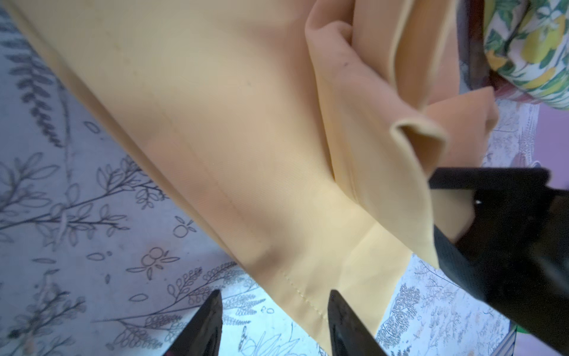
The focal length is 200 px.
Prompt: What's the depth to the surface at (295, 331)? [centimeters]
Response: 13.3 centimeters from the camera.

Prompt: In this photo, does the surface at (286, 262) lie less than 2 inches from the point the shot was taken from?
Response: No.

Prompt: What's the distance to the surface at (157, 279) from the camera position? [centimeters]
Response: 9.0 centimeters or so.

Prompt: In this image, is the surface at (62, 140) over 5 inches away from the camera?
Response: No.

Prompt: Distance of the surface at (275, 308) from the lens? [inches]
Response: 4.8 inches from the camera.

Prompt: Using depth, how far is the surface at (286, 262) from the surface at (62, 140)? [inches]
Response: The distance is about 4.3 inches.

